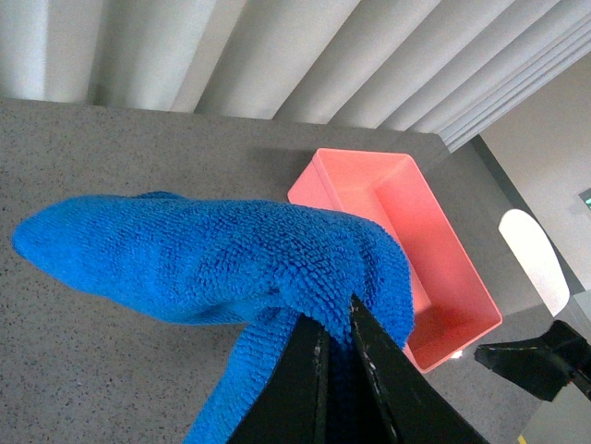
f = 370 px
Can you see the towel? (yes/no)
Yes
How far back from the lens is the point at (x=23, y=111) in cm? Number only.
43.5
